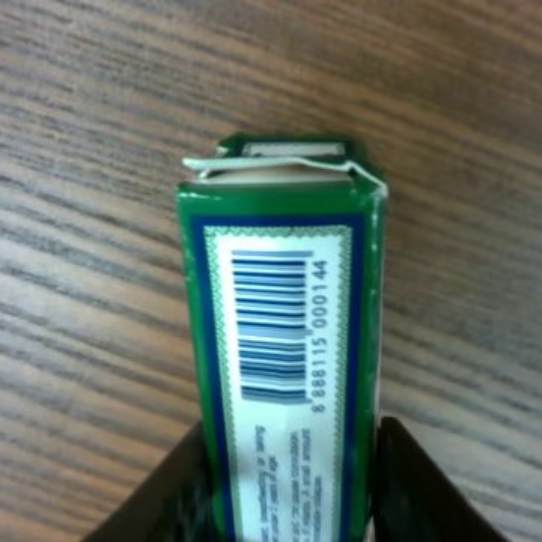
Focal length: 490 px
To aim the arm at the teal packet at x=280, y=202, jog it 2 mm left and 52 mm up.
